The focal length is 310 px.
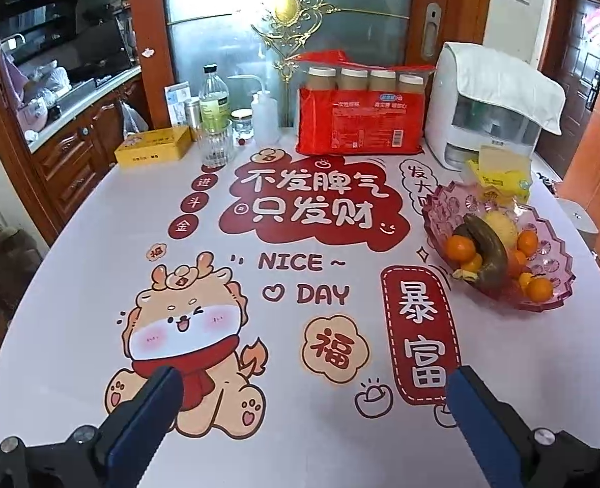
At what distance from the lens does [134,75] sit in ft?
5.631

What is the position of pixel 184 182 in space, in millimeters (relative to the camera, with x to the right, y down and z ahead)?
(-241, -133, 621)

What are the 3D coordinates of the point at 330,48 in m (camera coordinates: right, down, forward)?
(0.071, -0.495, 0.674)

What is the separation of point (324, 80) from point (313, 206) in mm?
266

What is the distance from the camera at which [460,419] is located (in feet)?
0.285

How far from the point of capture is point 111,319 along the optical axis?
0.386 meters

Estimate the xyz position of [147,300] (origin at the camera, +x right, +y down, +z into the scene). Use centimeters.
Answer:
(-22.1, 7.7, 40.9)

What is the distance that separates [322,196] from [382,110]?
243mm

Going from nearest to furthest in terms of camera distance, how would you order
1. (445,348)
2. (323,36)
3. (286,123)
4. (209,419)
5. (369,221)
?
(209,419) → (445,348) → (369,221) → (323,36) → (286,123)

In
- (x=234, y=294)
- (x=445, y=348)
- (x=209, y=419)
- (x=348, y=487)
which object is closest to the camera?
(x=348, y=487)

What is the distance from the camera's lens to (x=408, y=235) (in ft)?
1.634

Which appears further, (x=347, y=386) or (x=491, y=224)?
(x=491, y=224)

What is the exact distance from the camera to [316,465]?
0.852ft

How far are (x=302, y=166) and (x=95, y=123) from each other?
1499mm

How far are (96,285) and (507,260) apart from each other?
2.003 ft

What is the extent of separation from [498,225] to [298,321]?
13.62 inches

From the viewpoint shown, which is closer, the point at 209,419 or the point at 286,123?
the point at 209,419

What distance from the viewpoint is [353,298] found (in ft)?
1.343

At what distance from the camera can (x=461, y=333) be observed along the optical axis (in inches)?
14.37

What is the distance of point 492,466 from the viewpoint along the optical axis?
61mm

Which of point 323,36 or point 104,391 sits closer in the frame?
point 104,391

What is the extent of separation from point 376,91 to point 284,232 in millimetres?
359

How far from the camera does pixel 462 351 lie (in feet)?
1.137
